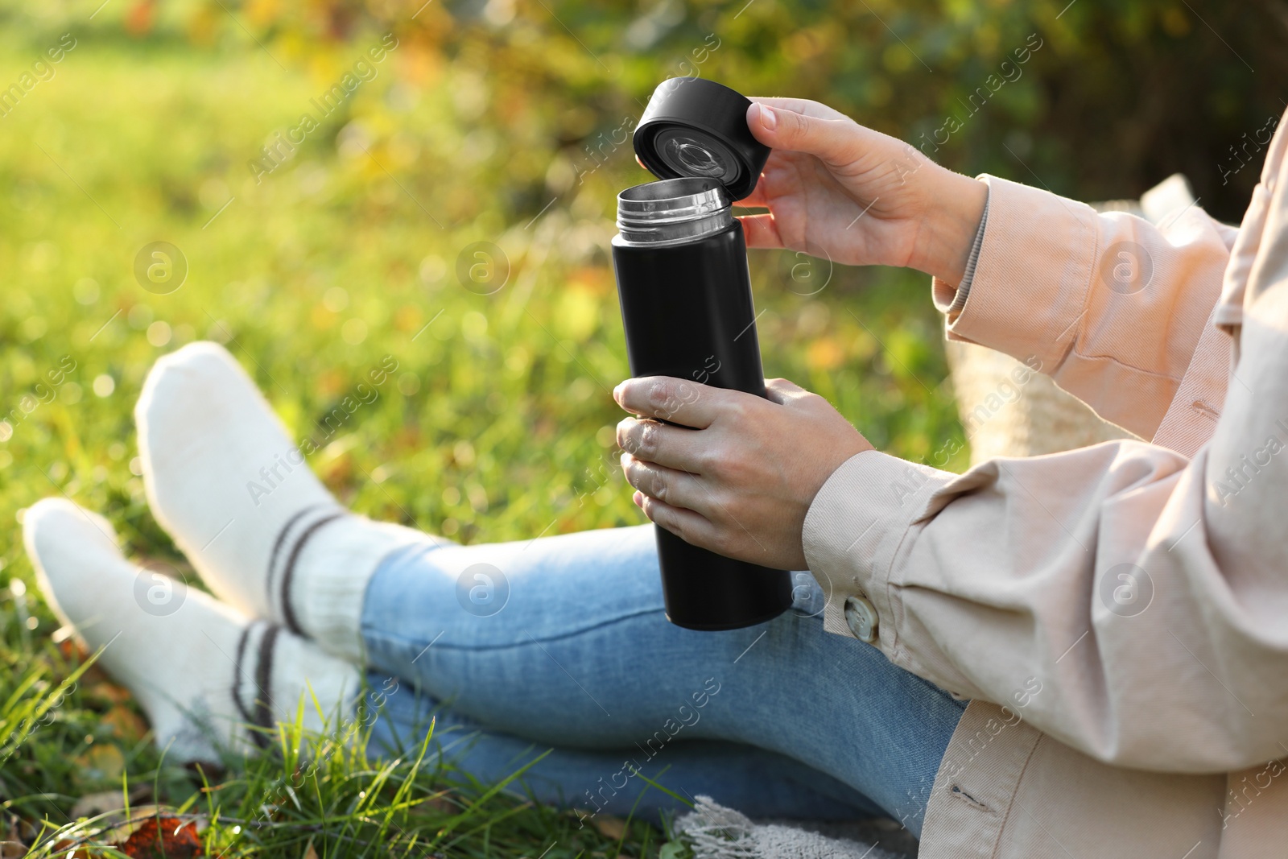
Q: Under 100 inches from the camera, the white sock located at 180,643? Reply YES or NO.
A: YES.
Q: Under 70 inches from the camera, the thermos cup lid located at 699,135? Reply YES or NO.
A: YES.
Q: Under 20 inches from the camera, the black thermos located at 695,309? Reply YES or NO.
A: NO.
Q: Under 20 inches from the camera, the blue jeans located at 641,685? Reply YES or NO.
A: NO.
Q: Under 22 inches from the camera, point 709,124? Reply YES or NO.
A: NO.
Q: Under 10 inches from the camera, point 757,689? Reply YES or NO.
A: NO.
